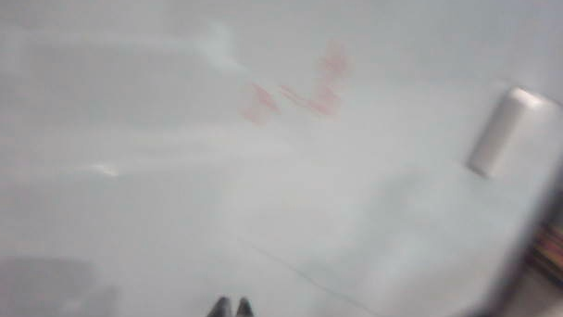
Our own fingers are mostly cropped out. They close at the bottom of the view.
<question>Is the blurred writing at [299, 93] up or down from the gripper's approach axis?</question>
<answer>down</answer>
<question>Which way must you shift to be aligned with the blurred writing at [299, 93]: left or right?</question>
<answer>right</answer>
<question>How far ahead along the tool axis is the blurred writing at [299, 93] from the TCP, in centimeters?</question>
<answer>28.1</answer>
